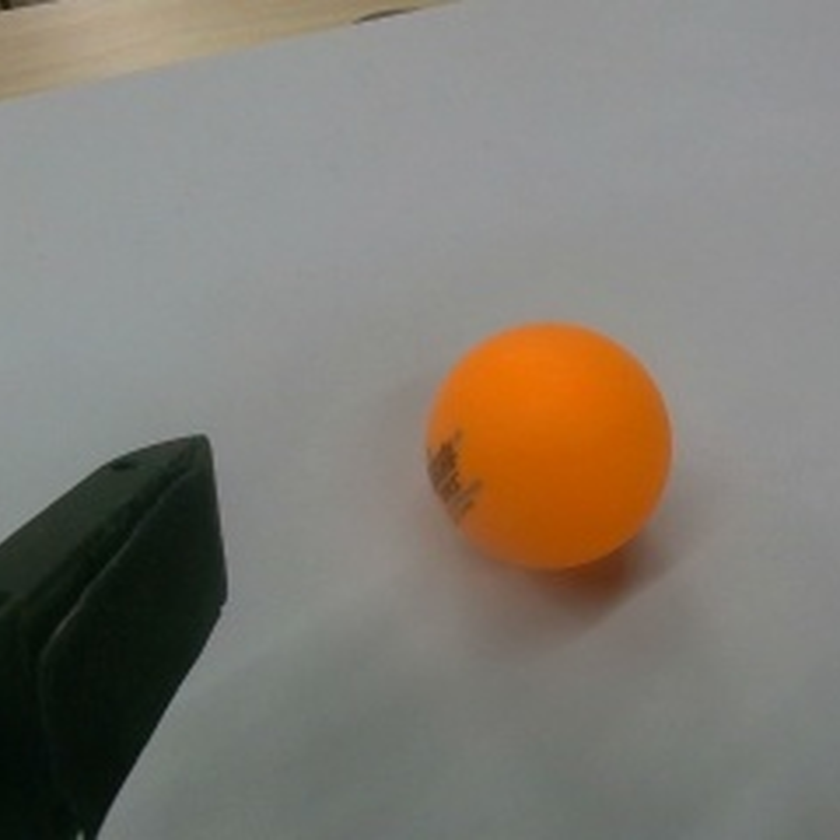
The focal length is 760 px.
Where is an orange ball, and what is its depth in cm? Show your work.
Position in the image: (547, 428)
Edges: (549, 323), (549, 568)
Apparent size = 568 - 323 = 245 px
True size ≈ 3.9 cm
Distance = focal length * true size / apparent size = 760 * 3.9 / 245 = 12.1 cm
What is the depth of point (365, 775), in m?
0.11
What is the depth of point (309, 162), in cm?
20.1
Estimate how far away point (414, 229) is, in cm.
18.8
